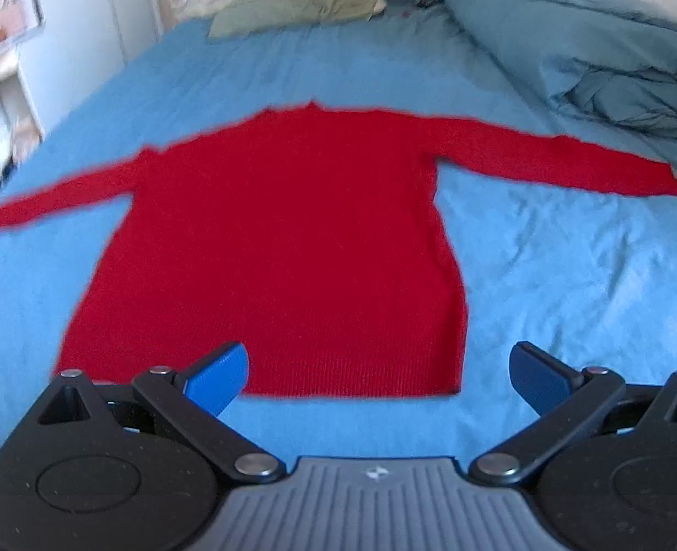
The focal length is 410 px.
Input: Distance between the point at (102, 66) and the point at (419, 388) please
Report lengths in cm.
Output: ~170.8 cm.
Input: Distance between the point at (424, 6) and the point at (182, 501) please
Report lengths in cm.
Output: ~171.7 cm.
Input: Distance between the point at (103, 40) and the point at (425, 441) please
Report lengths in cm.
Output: ~183.4 cm.
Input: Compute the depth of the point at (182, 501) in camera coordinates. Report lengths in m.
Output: ~0.051 m.
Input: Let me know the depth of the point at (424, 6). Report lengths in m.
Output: ~1.332 m.
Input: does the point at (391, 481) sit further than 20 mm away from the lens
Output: Yes.
